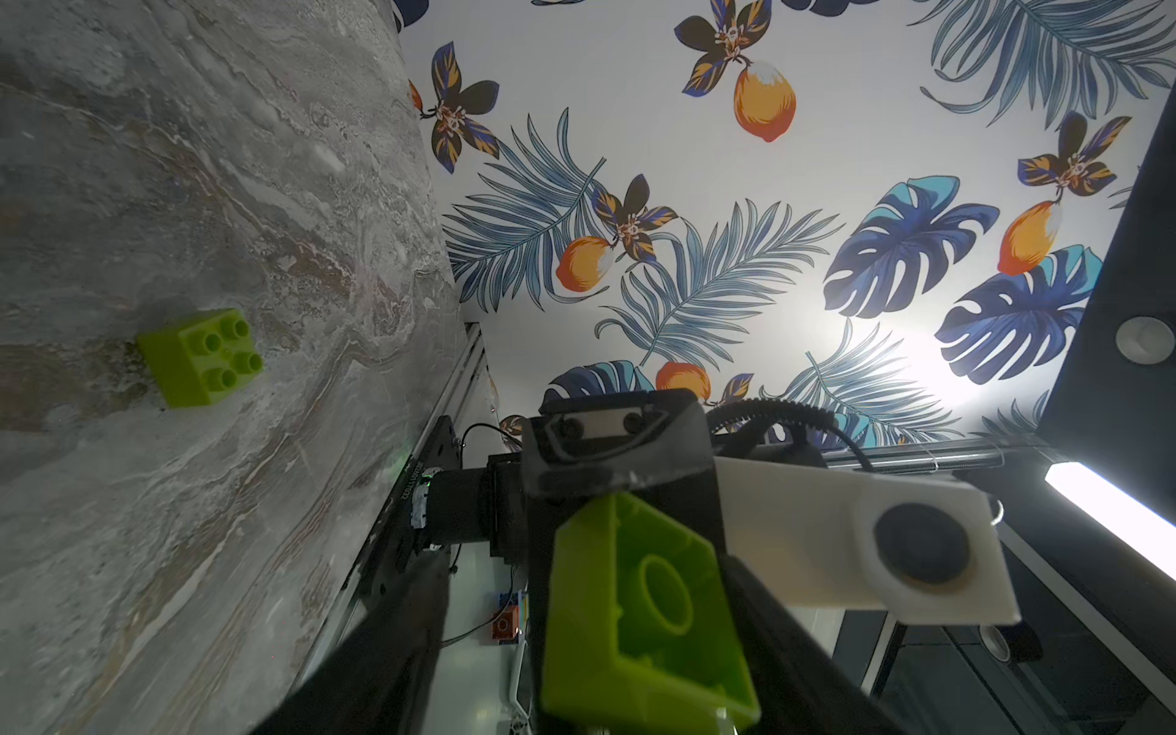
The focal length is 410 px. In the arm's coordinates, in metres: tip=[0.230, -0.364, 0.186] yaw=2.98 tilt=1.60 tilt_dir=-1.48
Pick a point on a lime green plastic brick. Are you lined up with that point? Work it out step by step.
Lime green plastic brick: pixel (202, 356)
Where the gripper would land, going straight down: (579, 580)
Offset right in the picture ≈ -0.047 m
Offset up in the picture ≈ 0.088 m
Picture right, in the arm's axes = (cos(yaw), sin(yaw)) = (cos(2.98), sin(2.98)) = (-0.987, 0.161)
Picture up, in the arm's axes = (-sin(yaw), cos(yaw)) = (-0.161, -0.987)
Move = offset right · picture right + offset up · picture up = -0.047 · (-0.987, 0.161) + 0.088 · (-0.161, -0.987) = (0.032, -0.094) m
Goal = tip + move = (0.230, -0.364) + (0.032, -0.094) = (0.262, -0.458) m
Distance to move = √(0.032² + (-0.094)²) = 0.099 m
Lined up (within 0.02 m)? 0.099 ≥ 0.02, so no
